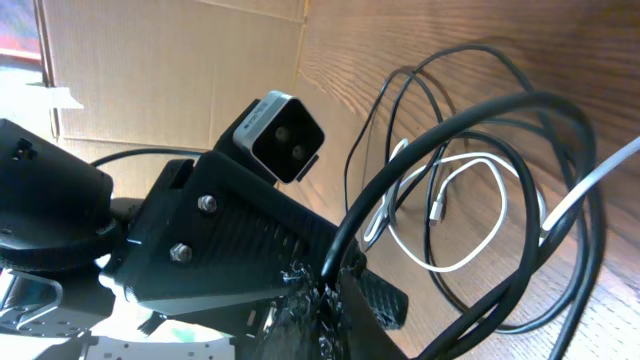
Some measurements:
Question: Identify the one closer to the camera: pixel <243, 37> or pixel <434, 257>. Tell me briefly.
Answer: Pixel <434, 257>.

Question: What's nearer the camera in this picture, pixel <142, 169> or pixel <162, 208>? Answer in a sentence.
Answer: Pixel <162, 208> is closer.

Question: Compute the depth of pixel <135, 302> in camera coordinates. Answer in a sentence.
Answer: That's 112 mm.

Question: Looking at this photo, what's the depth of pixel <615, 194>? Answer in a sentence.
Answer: The depth is 173 mm.

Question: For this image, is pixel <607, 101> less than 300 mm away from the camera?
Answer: yep

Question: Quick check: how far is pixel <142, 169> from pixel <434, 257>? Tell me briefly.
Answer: About 864 mm apart.

